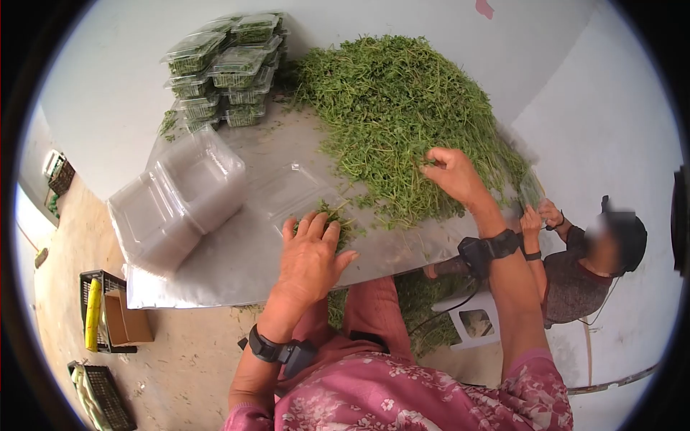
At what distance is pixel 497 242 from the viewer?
0.274 meters

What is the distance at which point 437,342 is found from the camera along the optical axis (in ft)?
3.637

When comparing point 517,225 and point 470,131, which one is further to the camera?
point 470,131

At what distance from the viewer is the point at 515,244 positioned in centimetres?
26.3

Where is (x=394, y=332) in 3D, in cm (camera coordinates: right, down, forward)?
(9.8, 26.2, 47.5)

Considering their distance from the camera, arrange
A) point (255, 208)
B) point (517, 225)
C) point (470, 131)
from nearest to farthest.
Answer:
point (255, 208), point (517, 225), point (470, 131)

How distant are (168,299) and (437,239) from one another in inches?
22.18

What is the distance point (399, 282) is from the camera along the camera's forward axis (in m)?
1.162

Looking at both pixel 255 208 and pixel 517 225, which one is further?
pixel 517 225

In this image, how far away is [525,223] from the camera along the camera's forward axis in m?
0.572

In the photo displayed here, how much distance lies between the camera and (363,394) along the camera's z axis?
0.234 metres

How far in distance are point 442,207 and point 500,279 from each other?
0.831 ft

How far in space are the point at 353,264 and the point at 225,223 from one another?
257 millimetres

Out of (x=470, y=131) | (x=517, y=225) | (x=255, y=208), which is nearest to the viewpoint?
(x=255, y=208)

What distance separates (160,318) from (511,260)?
156.4 centimetres

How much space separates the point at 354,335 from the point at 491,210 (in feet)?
1.371

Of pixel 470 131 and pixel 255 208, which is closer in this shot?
pixel 255 208

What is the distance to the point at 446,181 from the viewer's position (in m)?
0.301

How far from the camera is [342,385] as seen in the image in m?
0.258

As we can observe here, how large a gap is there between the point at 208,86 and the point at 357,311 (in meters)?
0.650

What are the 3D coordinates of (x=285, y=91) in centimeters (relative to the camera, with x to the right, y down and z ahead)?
(-21.0, -40.4, 57.7)

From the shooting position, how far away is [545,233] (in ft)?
4.192

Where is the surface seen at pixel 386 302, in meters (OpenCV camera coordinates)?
(0.082, 0.199, 0.516)
